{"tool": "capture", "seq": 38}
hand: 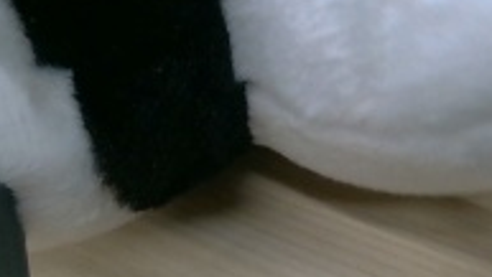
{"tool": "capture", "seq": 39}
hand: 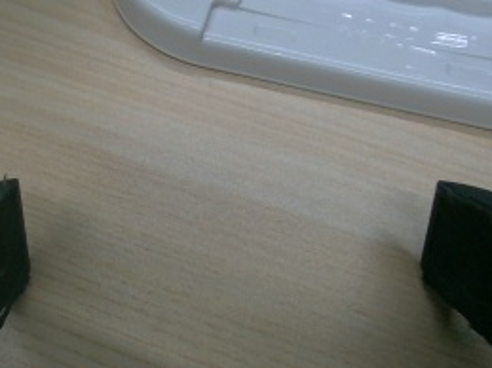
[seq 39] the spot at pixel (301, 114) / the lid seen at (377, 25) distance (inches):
1.4
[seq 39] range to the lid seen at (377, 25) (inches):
5.0
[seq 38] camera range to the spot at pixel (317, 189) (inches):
5.6
